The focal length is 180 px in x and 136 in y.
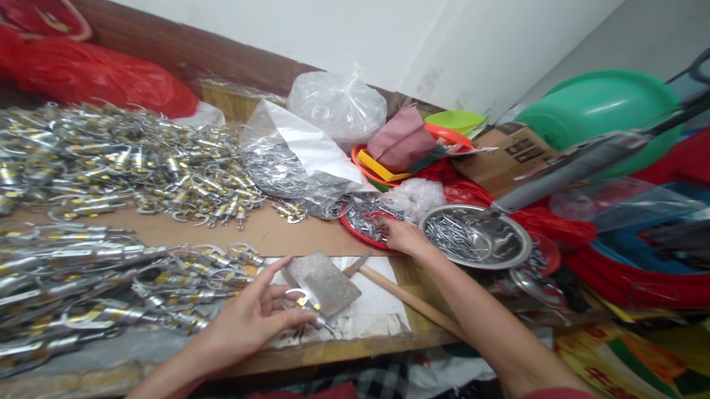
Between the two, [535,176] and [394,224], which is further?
[394,224]

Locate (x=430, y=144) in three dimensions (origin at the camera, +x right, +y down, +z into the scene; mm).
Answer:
(163, -161, 409)

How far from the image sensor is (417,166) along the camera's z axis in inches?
18.49

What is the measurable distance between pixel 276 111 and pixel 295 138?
0.076 meters

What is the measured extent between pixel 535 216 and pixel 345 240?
0.499 m

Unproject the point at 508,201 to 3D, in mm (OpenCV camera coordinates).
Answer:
(231, 5, 288)

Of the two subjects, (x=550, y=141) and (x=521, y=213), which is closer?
(x=550, y=141)

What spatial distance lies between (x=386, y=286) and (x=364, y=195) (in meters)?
0.286

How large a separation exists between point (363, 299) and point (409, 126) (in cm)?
46.8

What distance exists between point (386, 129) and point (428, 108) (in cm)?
27.9

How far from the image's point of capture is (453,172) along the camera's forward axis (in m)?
0.565

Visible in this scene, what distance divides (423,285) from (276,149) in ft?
1.633

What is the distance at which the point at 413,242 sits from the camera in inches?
12.61

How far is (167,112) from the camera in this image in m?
0.439

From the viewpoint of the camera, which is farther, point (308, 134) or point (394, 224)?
point (308, 134)

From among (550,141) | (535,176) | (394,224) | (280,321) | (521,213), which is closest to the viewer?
(280,321)

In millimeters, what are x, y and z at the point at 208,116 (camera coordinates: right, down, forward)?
(-465, -349, 559)

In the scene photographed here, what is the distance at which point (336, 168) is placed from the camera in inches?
16.59

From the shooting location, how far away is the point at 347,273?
12.29 inches

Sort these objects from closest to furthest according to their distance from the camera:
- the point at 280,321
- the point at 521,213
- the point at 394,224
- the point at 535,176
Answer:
1. the point at 280,321
2. the point at 535,176
3. the point at 394,224
4. the point at 521,213

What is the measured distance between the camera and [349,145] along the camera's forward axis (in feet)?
1.837

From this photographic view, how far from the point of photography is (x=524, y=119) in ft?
1.656

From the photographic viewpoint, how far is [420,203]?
1.590 ft
